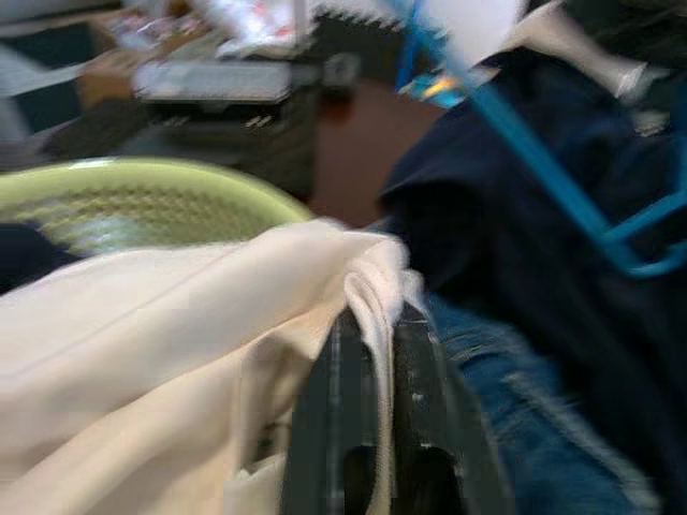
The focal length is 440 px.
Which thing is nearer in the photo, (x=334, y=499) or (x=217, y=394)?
(x=334, y=499)

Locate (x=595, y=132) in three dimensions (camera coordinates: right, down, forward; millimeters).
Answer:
(113, -56, 199)

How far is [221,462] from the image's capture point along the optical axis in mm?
105

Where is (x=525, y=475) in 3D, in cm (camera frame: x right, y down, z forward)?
(4.8, 6.0, 11.7)

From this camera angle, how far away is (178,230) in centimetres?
28.8

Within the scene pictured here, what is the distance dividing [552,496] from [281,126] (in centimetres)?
46.6

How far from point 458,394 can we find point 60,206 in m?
0.291

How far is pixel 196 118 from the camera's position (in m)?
0.477

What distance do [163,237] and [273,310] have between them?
20.8cm

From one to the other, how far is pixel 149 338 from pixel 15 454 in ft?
0.159

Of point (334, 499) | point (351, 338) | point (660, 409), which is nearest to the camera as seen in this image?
point (334, 499)

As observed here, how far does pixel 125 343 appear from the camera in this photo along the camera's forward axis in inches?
4.25

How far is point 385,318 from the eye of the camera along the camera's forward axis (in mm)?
88

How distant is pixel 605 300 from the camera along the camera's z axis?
0.193 m

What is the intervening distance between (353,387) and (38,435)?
0.092 m

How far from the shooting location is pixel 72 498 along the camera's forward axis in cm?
9.6

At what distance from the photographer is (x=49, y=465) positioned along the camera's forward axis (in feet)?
0.347

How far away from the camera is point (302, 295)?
11.4 cm

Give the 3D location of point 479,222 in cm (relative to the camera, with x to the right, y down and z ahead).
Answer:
(6.7, -1.7, 22.5)

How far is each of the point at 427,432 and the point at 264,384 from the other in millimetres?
52

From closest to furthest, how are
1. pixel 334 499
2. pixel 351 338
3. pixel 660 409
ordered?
1. pixel 334 499
2. pixel 351 338
3. pixel 660 409

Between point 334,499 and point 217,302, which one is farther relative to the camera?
point 217,302

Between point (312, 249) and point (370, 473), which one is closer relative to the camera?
point (370, 473)
